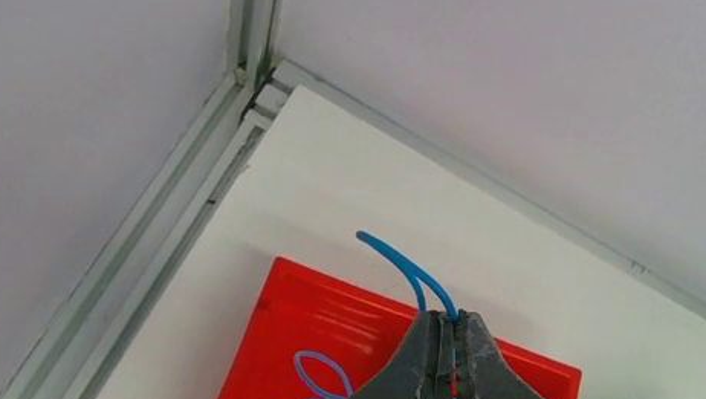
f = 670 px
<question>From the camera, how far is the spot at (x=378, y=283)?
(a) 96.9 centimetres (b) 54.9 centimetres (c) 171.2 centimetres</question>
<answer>(b) 54.9 centimetres</answer>
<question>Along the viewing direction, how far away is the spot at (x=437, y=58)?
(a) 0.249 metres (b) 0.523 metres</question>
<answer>(b) 0.523 metres</answer>
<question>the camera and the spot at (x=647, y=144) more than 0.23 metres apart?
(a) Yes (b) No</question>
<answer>(a) Yes</answer>
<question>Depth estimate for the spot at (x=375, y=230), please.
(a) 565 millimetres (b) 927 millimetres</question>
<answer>(a) 565 millimetres</answer>
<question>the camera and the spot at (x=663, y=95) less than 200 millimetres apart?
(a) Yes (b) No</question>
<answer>(b) No</answer>
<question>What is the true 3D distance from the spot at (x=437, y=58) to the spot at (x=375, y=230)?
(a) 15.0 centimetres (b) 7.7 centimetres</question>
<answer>(a) 15.0 centimetres</answer>
